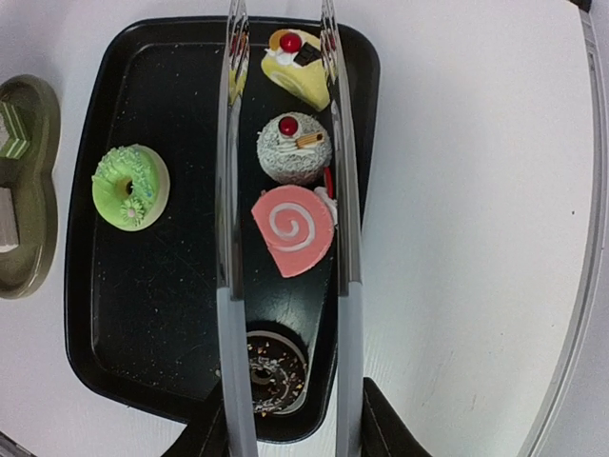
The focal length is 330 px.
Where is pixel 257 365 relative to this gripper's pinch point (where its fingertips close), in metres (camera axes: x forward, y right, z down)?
(0.129, -0.028, 0.046)

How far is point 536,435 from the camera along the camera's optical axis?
0.822 feet

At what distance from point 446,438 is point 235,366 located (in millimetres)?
287

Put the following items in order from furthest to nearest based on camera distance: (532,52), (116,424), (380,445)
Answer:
(116,424)
(532,52)
(380,445)

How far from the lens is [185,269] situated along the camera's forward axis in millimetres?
255

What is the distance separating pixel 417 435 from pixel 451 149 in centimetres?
25.7

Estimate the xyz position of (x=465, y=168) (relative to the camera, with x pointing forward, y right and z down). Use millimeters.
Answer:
(243, 139, -51)

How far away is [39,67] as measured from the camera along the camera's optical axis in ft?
0.862

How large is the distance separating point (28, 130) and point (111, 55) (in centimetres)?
13.3

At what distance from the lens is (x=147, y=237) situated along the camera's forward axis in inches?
10.12

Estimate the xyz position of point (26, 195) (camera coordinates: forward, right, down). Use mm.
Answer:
(259, -283, -35)

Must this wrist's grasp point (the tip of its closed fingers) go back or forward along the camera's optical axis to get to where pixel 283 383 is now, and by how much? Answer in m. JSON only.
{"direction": "forward", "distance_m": 0.128}

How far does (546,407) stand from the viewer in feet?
0.801

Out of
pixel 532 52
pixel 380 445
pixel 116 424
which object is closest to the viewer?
pixel 380 445

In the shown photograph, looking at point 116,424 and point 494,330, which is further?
point 116,424

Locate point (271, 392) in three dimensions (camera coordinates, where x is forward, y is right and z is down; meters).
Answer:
(0.223, -0.019, 0.122)

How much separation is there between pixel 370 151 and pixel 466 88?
0.120m

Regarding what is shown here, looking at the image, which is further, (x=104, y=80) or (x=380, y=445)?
(x=104, y=80)

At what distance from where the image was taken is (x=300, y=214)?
0.708 ft

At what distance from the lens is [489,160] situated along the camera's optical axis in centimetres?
24.2

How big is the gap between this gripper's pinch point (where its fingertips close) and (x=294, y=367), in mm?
138

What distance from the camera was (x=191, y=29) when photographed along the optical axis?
9.36 inches

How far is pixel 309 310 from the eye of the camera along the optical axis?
25.0 cm

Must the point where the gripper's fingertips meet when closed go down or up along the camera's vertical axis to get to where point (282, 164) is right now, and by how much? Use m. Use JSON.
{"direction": "up", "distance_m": 0.097}

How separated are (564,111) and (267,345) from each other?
350 millimetres

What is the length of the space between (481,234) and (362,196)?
11.2 centimetres

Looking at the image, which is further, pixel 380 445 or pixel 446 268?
pixel 446 268
